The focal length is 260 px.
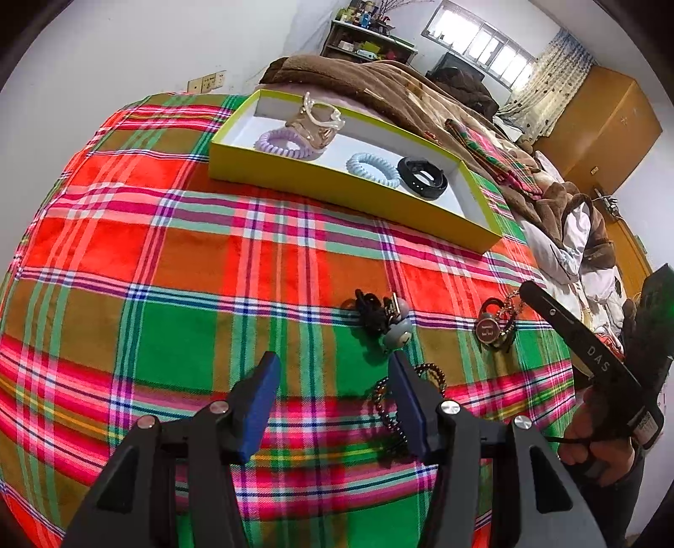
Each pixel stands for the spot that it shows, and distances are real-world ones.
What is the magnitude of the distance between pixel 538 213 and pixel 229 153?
91.2 centimetres

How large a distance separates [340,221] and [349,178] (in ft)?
0.111

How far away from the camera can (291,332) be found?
13.9cm

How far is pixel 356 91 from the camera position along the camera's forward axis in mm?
372

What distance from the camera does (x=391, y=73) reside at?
0.578 metres

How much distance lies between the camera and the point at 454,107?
0.829 metres

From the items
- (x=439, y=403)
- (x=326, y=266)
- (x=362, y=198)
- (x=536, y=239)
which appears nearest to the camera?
(x=439, y=403)

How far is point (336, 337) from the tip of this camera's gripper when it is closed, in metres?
0.018

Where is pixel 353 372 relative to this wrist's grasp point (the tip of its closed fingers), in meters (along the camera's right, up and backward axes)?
(0.011, -0.011, -0.009)

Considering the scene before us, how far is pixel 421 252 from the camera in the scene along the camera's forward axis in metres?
0.208

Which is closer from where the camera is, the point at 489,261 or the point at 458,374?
the point at 458,374

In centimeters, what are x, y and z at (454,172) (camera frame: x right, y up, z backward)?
(16.8, 16.4, -30.6)

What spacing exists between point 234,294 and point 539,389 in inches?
11.24

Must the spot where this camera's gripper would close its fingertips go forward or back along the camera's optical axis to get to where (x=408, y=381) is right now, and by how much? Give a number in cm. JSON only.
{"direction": "back", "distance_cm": 4.0}

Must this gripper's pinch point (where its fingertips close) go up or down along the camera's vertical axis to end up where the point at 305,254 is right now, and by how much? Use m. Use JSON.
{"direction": "up", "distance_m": 0.058}

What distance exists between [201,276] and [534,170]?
1203 mm

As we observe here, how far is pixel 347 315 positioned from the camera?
15.6 centimetres

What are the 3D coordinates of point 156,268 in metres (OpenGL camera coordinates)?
(-0.104, 0.013, -0.127)

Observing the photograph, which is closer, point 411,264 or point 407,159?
point 411,264

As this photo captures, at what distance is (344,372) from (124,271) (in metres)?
0.143

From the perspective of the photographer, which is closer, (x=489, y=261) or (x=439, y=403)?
(x=439, y=403)

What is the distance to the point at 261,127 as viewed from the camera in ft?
0.772

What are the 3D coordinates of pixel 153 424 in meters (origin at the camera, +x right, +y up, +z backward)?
(-0.060, -0.045, -0.063)

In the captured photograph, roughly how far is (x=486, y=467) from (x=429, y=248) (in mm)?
187

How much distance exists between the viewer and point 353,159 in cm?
23.4

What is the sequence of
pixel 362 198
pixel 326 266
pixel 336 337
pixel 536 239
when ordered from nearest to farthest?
pixel 336 337
pixel 326 266
pixel 362 198
pixel 536 239

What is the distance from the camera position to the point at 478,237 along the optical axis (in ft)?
0.731
